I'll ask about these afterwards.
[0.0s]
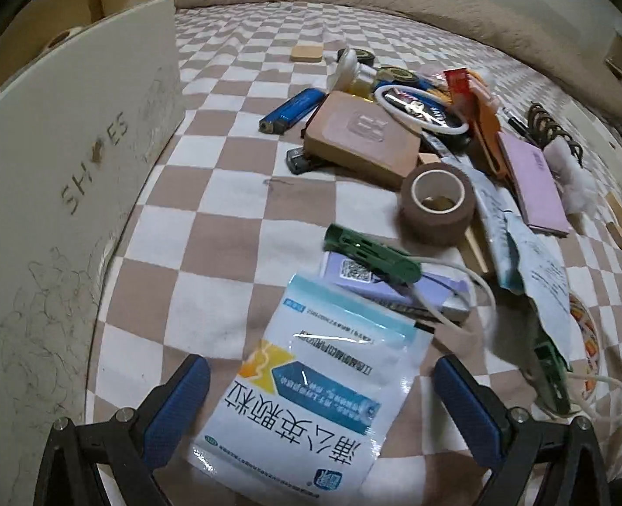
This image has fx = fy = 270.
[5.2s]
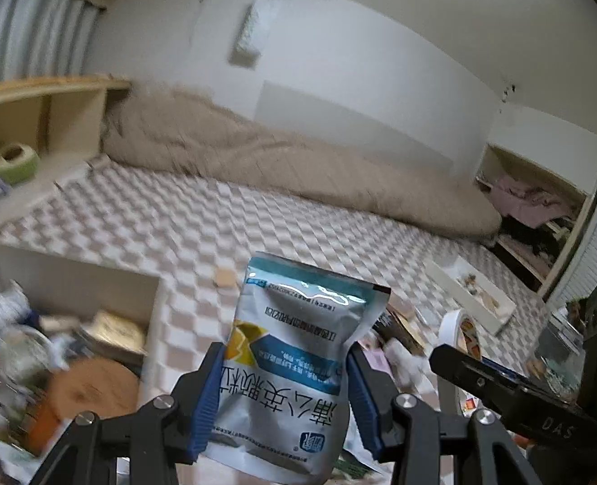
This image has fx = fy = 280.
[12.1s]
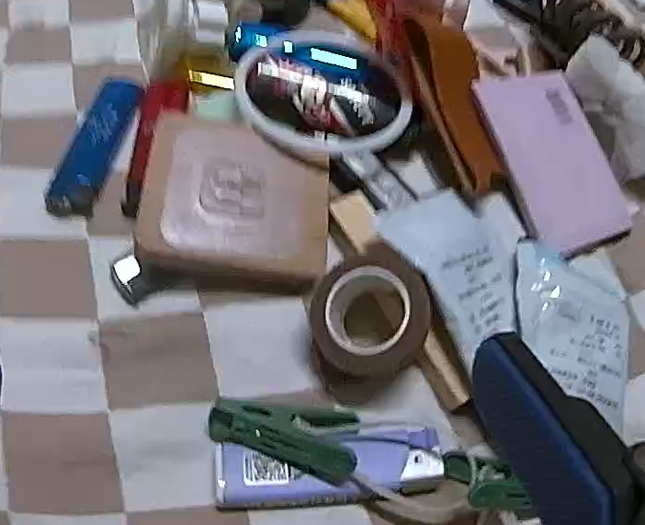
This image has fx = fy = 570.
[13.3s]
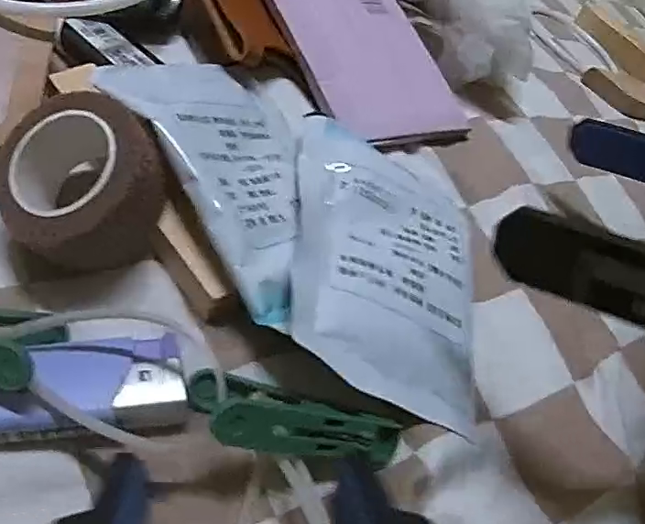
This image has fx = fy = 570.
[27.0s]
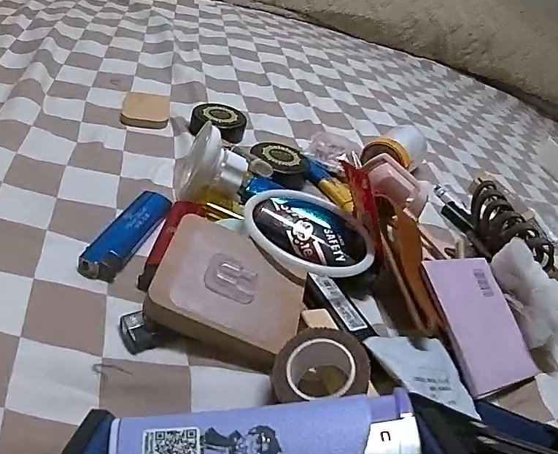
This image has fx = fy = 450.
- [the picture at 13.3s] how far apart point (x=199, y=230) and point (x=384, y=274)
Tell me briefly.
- roughly 5.0 cm
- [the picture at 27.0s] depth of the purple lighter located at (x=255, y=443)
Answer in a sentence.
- The camera is 9.4 cm from the purple lighter located at (x=255, y=443).
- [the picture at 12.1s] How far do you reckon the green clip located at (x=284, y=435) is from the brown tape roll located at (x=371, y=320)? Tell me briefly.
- ~5.1 cm
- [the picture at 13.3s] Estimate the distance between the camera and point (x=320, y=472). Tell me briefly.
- Around 12.8 cm.
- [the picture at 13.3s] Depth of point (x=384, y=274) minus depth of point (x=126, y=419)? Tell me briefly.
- 3.3 cm.
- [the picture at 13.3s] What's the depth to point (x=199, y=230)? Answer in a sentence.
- The camera is 14.7 cm from point (x=199, y=230).
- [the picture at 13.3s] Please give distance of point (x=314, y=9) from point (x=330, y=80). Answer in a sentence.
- They're about 3.8 cm apart.
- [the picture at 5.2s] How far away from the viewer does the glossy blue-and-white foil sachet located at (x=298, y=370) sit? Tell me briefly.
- 10.0 cm.
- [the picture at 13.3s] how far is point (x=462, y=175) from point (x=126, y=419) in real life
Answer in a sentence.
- My estimate is 15.6 cm.
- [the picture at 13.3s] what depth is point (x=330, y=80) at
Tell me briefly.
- Maybe 20.1 cm.
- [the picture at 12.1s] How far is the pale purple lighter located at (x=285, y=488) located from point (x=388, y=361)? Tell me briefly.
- Around 5.4 cm.
